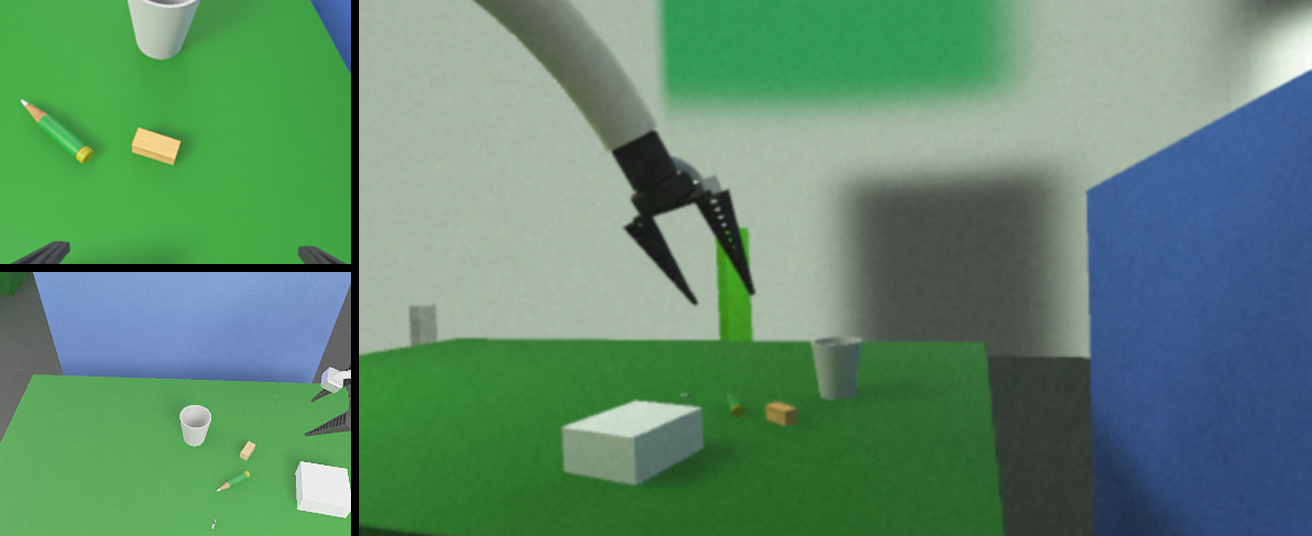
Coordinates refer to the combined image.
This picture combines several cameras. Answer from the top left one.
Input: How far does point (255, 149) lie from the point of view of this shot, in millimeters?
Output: 322 mm
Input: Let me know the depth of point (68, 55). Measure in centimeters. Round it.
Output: 35 cm
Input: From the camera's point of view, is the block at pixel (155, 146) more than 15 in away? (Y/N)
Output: N
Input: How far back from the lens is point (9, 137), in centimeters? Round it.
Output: 30 cm
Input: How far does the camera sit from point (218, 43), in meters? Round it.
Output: 0.38 m
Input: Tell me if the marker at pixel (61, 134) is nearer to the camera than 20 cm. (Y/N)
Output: N
